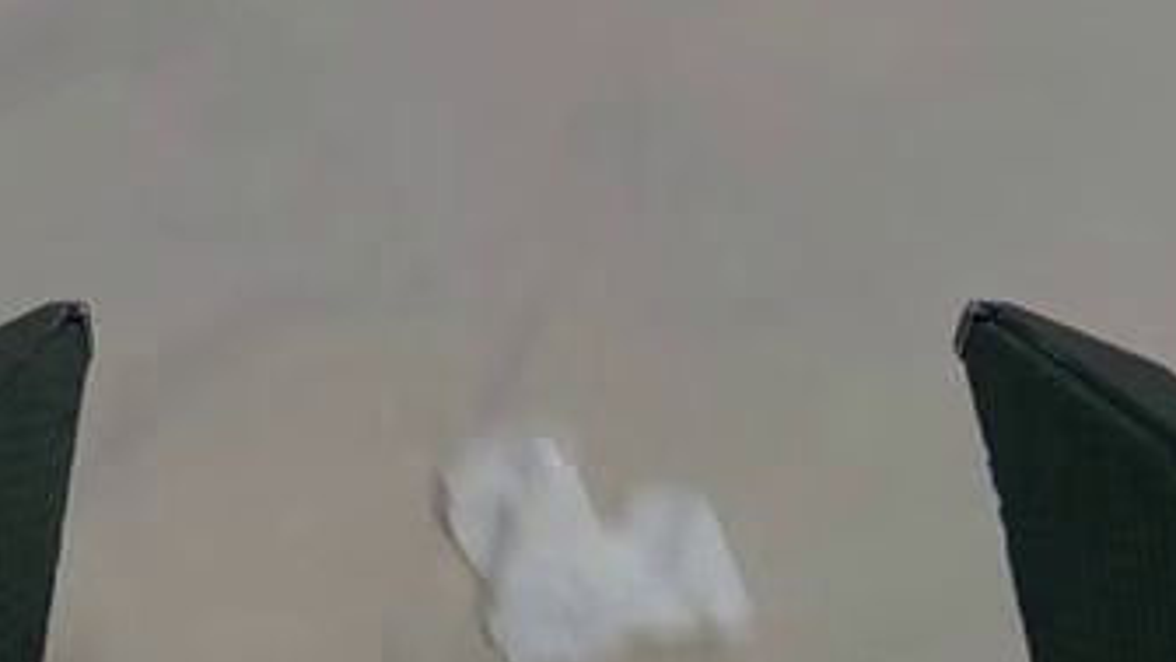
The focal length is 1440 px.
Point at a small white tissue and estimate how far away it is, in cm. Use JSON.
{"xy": [579, 586], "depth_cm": 31.1}
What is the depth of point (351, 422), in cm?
34.6
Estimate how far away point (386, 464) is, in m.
0.338
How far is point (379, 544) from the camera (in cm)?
32.2
